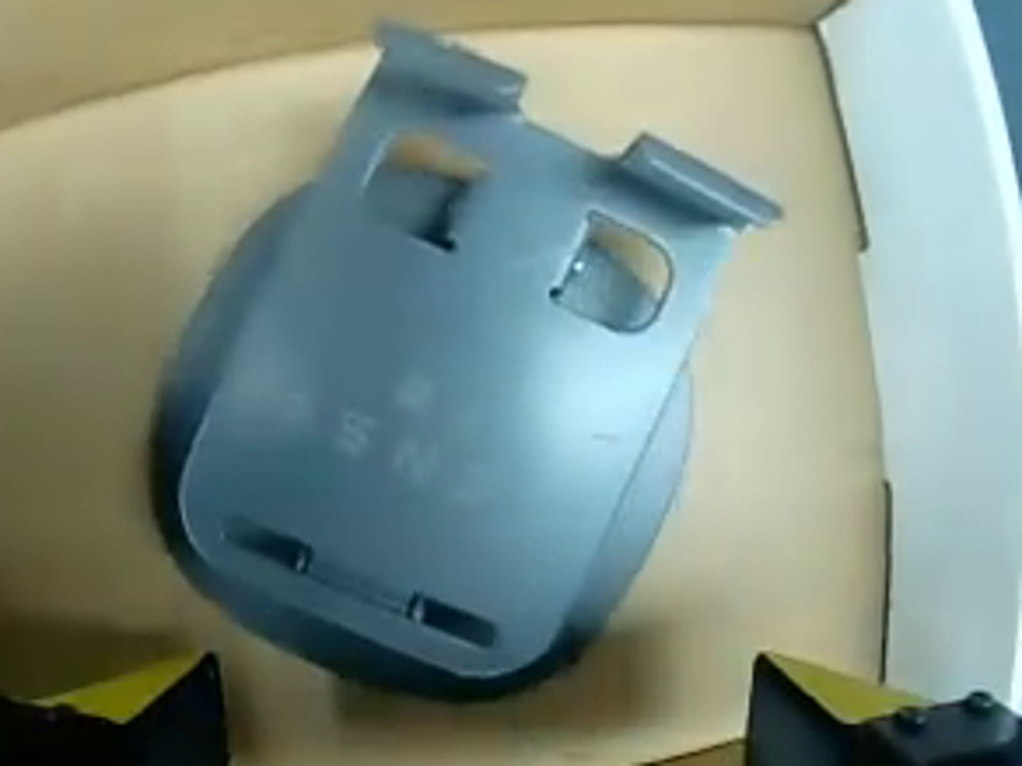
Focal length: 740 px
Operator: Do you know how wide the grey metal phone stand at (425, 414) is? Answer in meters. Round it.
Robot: 0.09 m
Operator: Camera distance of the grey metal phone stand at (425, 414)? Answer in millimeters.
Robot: 102 mm
